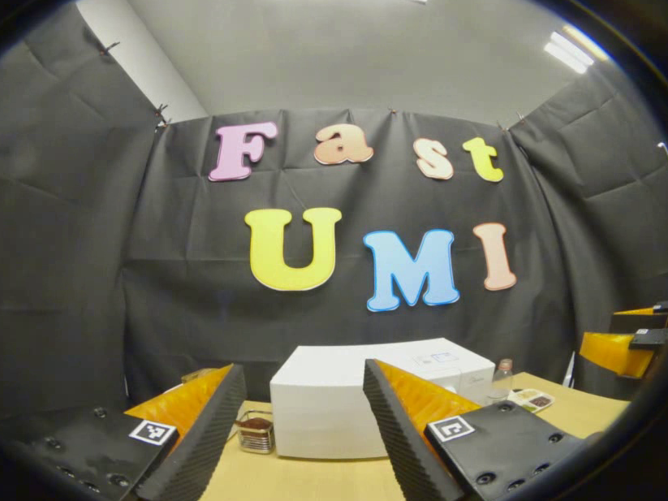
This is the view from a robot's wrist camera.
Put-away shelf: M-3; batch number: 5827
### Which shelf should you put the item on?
Shelf M-3.

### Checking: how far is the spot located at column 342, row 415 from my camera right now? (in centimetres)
38.5

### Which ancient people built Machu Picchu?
The Inca.

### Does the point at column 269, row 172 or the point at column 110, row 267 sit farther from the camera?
point at column 269, row 172

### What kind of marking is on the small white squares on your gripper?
Black-and-white square marker patterns.

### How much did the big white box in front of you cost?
I can't tell its price.

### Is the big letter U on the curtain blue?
No, the letter U is yellow.

